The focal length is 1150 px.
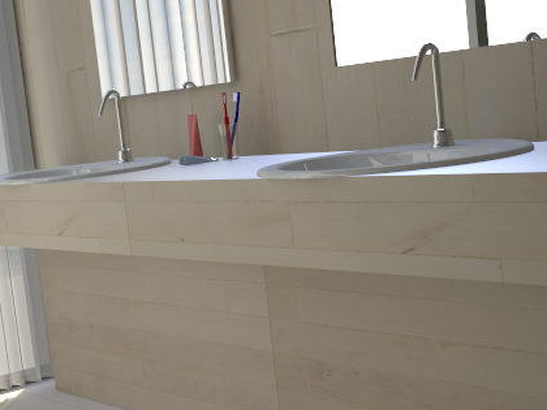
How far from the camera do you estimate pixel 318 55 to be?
2.91m

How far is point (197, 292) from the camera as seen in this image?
3214mm

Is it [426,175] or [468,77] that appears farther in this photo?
[468,77]

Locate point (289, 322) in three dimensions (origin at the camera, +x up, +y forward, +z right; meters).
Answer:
(-0.30, 2.93, 0.04)

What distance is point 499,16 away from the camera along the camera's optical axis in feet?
8.16

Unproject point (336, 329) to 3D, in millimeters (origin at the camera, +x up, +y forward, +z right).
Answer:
(-302, 2800, 150)

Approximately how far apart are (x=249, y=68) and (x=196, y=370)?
87 centimetres

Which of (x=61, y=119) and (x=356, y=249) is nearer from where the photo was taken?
(x=356, y=249)

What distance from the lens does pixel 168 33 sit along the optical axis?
10.9 feet

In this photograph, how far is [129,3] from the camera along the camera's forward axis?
136 inches

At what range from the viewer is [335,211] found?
85.1 inches

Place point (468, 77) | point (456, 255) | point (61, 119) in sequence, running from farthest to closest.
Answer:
point (61, 119)
point (468, 77)
point (456, 255)

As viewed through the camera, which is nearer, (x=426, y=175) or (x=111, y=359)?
(x=426, y=175)

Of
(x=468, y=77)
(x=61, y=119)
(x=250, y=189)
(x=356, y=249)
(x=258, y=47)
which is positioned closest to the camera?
(x=356, y=249)

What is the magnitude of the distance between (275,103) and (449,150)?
764mm

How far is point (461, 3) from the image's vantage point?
256cm

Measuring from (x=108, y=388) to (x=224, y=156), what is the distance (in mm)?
1017

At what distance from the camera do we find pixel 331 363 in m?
2.83

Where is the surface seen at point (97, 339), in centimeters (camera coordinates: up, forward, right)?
(-43, 367, -57)

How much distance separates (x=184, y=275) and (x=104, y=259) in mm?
416

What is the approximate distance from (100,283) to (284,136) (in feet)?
2.97

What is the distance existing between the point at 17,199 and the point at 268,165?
0.94m

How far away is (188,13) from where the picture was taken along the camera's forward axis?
3242 mm
